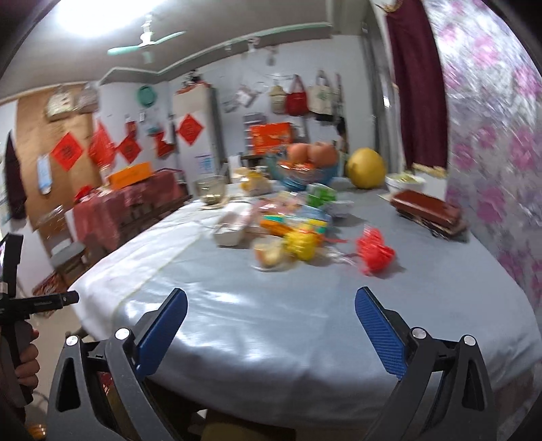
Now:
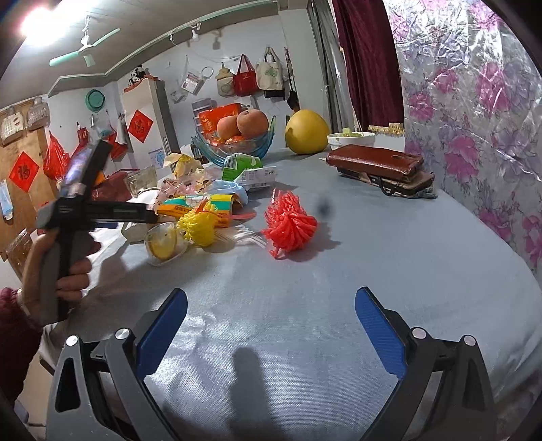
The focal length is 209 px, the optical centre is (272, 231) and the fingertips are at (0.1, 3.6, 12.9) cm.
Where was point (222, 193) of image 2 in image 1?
[317, 219]
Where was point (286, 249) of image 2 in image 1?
[373, 269]
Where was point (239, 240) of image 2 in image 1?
[334, 259]
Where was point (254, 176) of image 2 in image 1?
[336, 208]
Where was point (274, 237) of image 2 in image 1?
[367, 260]
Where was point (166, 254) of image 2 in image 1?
[274, 262]
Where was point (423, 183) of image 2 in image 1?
[461, 230]
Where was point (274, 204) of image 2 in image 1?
[365, 236]
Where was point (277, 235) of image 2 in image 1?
[369, 259]
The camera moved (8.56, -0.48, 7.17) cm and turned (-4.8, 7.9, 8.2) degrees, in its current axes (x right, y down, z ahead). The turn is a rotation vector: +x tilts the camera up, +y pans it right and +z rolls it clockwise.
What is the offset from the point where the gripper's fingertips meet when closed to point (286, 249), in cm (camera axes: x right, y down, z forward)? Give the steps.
Match in image 1: (373, 269)
Lens distortion: too large to triangulate
Depth ≈ 18.3 cm
Right of the camera = (x - centre x) · depth / focal length = (286 - 272) · 18.3 / 209 = 1.2 cm
Down from the camera = (y - centre y) · depth / focal length = (249 - 231) · 18.3 / 209 = 1.6 cm
From the fingertips = (right, down, depth) - fingertips = (1.2, 1.6, 18.3) - (0.1, 3.6, 12.9) = (1.1, -2.0, 5.4) cm
Would closing now pinch that exact spot? no
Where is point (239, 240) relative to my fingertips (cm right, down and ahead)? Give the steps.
Match in image 1: (334, 259)
Lens distortion: small
With the camera's turn undone = (334, 259) rotated by (4.8, -7.9, -8.2) degrees = (305, 234)
Disparity in x = 305 - 239 = 66 px
Pixels from centre = 305 - 272 = 33 px
Depth = (focal length · move right - pixels from centre · move ahead) / disparity = (209 · 8.56 - 33 · 7.17) / 66 = (1789.04 - 236.61) / 66 = 1552.43 / 66 = 23.5 cm
Right of the camera = (x - centre x) · depth / focal length = (239 - 272) · 23.5 / 209 = -3.7 cm
Down from the camera = (y - centre y) · depth / focal length = (240 - 231) · 23.5 / 209 = 1.0 cm
From the fingertips = (right, down, depth) - fingertips = (-3.7, 1.0, 23.5) - (0.1, 3.6, 12.9) = (-3.8, -2.6, 10.6) cm
Would closing now pinch that exact spot? no
